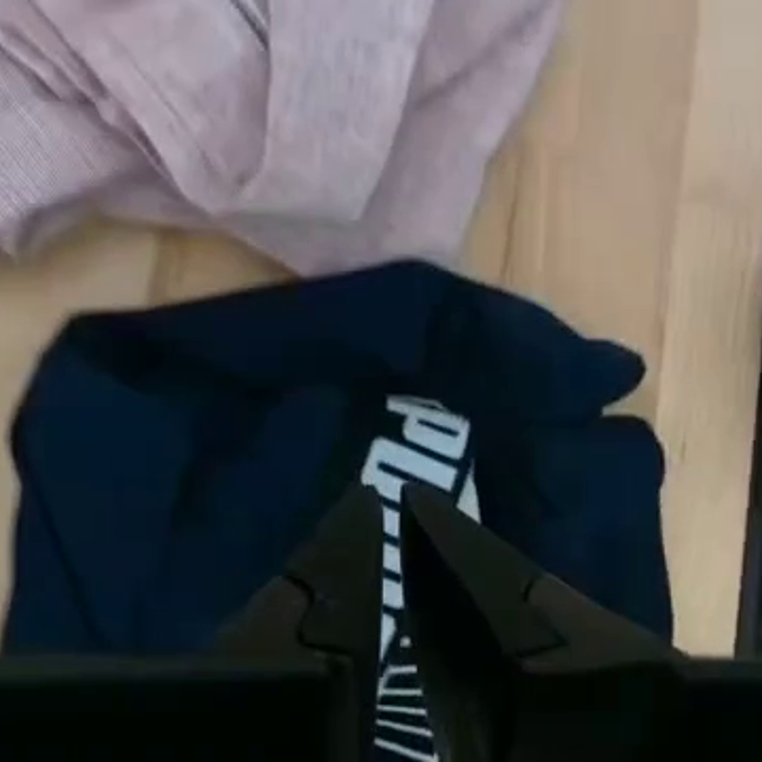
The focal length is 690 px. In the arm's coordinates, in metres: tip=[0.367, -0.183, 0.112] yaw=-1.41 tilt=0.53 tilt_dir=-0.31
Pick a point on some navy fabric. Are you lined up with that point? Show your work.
Navy fabric: at (191, 437)
Spot straight below the gripper: (284, 493)
Offset right in the image ≈ -0.024 m
Offset up in the image ≈ 0.015 m
Image right, in the arm's axes = (cos(yaw), sin(yaw)) = (cos(-1.41), sin(-1.41)) = (0.160, -0.987)
Image up, in the arm's axes = (-sin(yaw), cos(yaw)) = (0.987, 0.160)
Move = offset right × image right + offset up × image up = -0.024 × (0.160, -0.987) + 0.015 × (0.987, 0.160) = (0.011, 0.026) m
New position = tip + move = (0.367, -0.183) + (0.011, 0.026) = (0.378, -0.157) m
Length of the move = √(0.011² + 0.026²) = 0.028 m
Lined up (within 0.02 m)? 0.028 ≥ 0.02, so no
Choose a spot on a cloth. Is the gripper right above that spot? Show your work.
Cloth: at (284, 123)
Spot straight below the gripper: (284, 493)
Offset right in the image ≈ -0.005 m
Offset up in the image ≈ 0.094 m
Image right, in the arm's axes = (cos(yaw), sin(yaw)) = (cos(-1.41), sin(-1.41)) = (0.160, -0.987)
Image up, in the arm's axes = (-sin(yaw), cos(yaw)) = (0.987, 0.160)
Move = offset right × image right + offset up × image up = -0.005 × (0.160, -0.987) + 0.094 × (0.987, 0.160) = (0.092, 0.020) m
New position = tip + move = (0.367, -0.183) + (0.092, 0.020) = (0.459, -0.163) m
Length of the move = √(0.092² + 0.020²) = 0.094 m
Lined up (within 0.02 m)? 0.094 ≥ 0.02, so no
